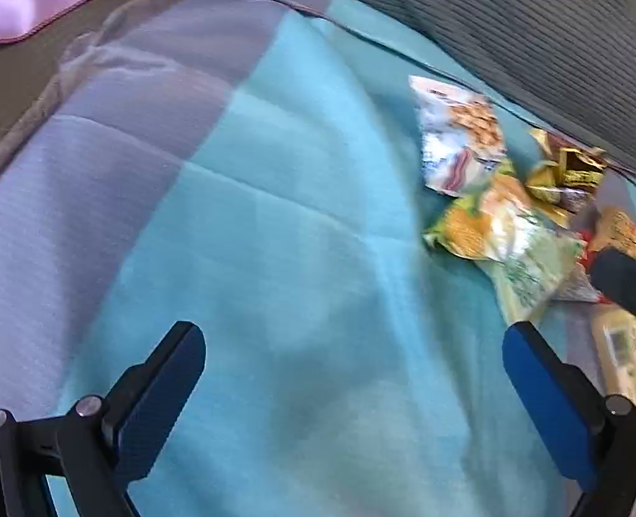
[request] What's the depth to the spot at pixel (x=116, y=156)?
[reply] 16.9 centimeters
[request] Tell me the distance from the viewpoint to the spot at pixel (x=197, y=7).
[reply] 24.7 centimeters
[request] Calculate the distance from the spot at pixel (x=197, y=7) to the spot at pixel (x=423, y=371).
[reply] 30.2 centimeters
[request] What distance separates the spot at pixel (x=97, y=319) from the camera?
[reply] 13.6 centimeters
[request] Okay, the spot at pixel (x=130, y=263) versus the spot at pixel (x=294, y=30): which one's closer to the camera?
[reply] the spot at pixel (x=130, y=263)
